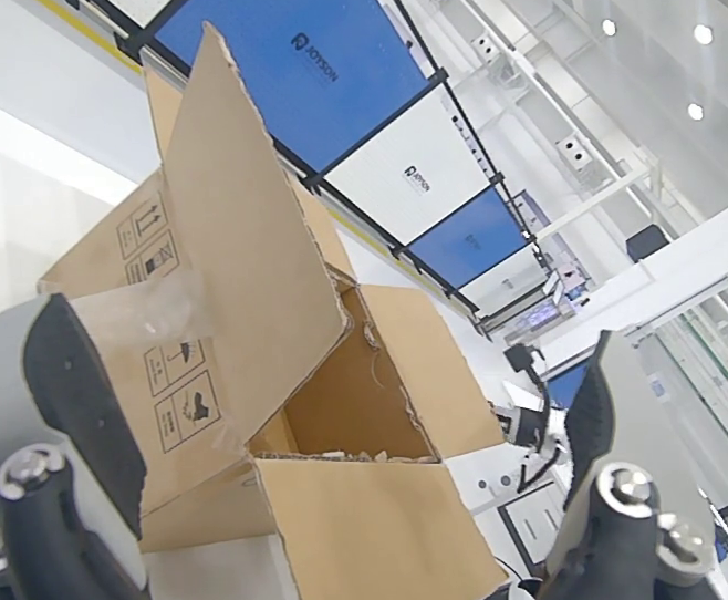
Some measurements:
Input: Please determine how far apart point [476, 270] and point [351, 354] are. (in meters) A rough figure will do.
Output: 5.1 m.
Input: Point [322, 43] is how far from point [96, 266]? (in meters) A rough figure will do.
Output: 2.7 m.
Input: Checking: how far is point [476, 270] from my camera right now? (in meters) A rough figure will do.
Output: 5.5 m.
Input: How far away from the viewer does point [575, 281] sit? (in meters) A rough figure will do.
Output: 6.2 m.
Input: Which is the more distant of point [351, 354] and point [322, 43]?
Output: Point [322, 43].
